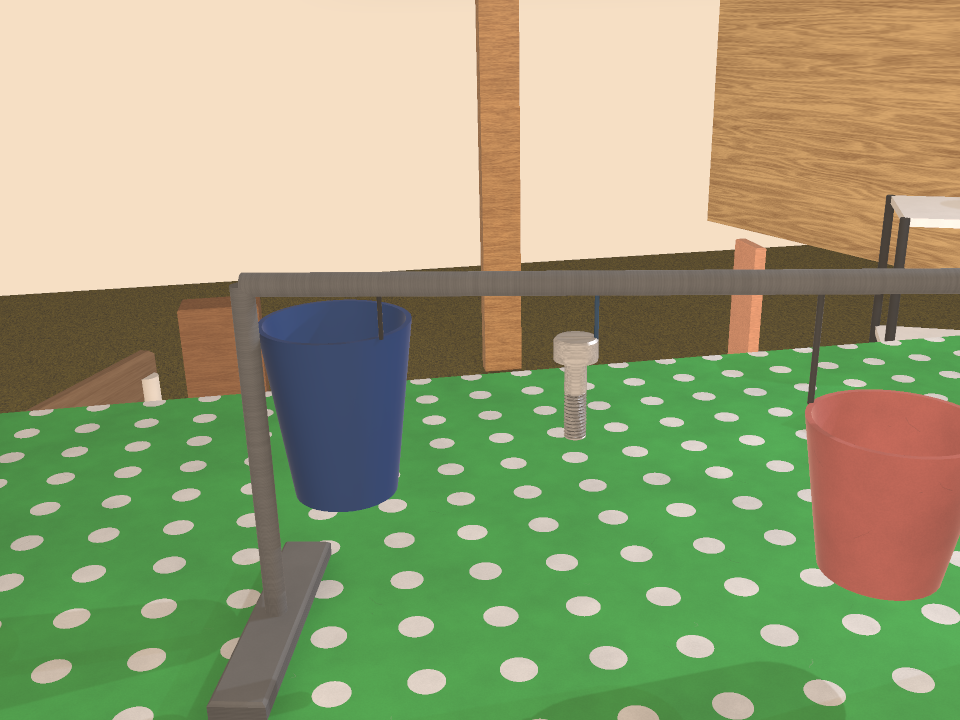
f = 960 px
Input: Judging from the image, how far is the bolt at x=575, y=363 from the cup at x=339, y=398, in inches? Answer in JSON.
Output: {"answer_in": 4.9}
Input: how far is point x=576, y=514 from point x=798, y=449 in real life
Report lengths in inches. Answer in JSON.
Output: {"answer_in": 8.4}
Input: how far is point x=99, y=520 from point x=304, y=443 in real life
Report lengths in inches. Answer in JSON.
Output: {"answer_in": 10.1}
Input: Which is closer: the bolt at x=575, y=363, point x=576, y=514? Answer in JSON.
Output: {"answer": "bolt at x=575, y=363"}
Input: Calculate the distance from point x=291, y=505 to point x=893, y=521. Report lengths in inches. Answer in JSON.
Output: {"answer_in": 16.4}
